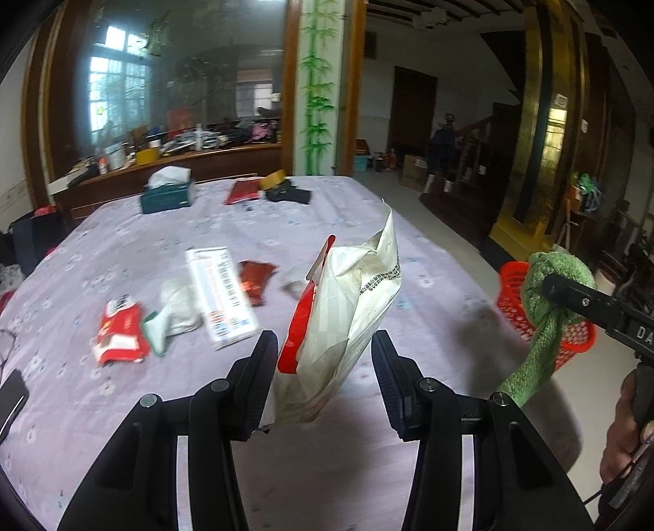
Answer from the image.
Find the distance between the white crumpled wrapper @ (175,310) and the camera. 21.7 centimetres
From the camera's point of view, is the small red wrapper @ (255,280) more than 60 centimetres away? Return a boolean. false
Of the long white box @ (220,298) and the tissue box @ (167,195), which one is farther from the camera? the tissue box
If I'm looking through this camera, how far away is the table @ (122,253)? 36.5 centimetres
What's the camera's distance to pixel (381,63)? 328.2 centimetres
